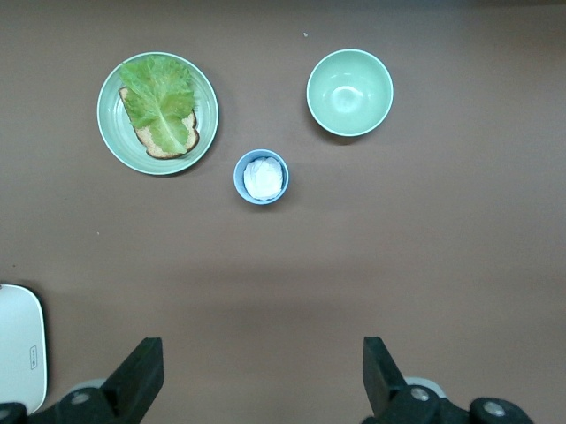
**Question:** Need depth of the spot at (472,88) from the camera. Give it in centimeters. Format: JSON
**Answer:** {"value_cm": 58.4}

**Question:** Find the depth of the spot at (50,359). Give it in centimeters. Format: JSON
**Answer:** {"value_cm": 61.6}

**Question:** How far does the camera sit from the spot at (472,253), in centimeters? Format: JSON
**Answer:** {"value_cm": 60.4}

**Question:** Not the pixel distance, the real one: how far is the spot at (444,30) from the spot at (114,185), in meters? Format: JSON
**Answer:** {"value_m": 0.625}

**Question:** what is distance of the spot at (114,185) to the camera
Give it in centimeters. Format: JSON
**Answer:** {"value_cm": 59.2}

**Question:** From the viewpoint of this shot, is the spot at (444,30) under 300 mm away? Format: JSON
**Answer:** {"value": false}

